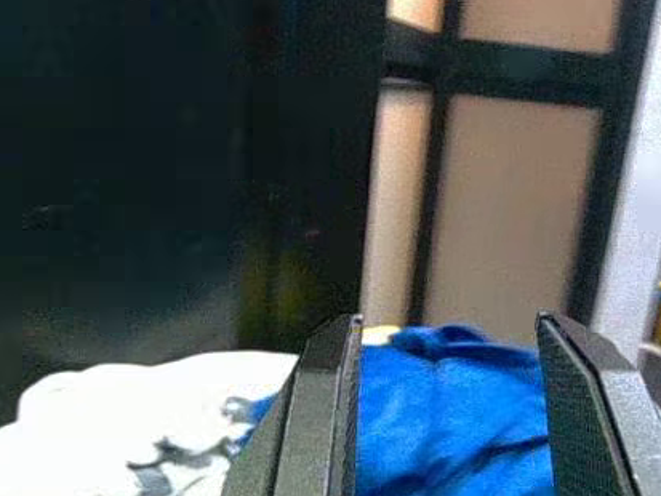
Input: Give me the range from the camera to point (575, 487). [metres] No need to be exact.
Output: around 0.09 m
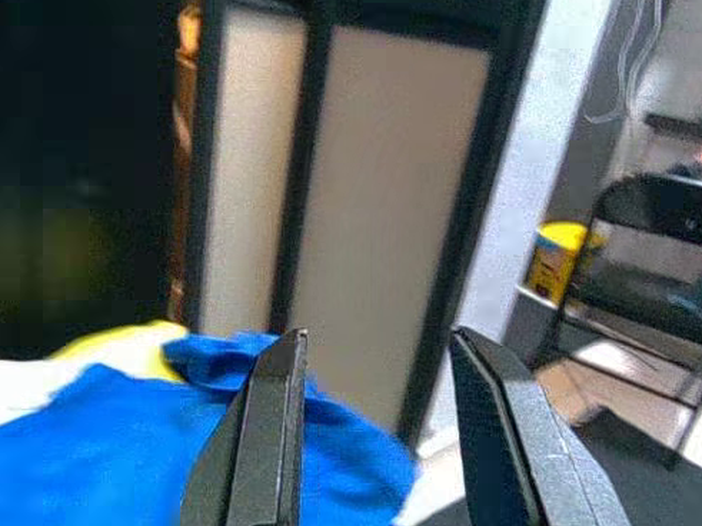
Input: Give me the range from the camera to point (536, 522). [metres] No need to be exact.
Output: around 0.07 m
